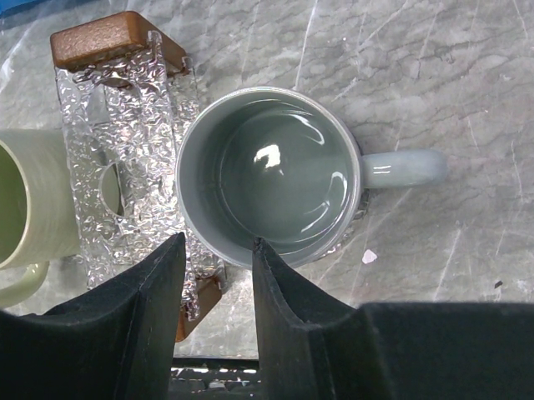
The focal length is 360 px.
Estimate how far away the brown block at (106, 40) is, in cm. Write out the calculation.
Real span ~ 7.6 cm
Edges: (50, 39), (174, 43)
Span in pixels = sqrt((174 - 50)**2 + (43 - 39)**2) = 124 px
Depth = focal length * real span / span in pixels = 360 * 7.6 / 124 = 22.1 cm
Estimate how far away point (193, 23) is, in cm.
26.9
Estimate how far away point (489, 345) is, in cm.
3.1
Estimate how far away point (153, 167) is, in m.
0.214
